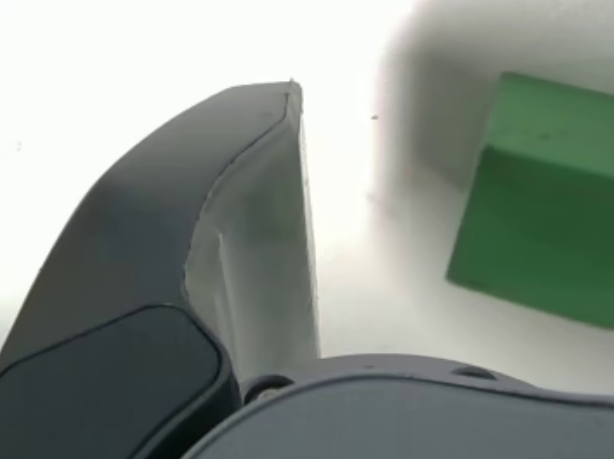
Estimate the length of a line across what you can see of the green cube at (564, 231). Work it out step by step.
Actual size ≈ 5.3 cm
Edge pixels: (544, 309), (602, 93)
Size in the image = √((602 − 544)² + (309 − 93)²) = 224 px
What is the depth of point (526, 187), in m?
0.141
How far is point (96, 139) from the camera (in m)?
0.231
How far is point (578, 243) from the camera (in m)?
0.142
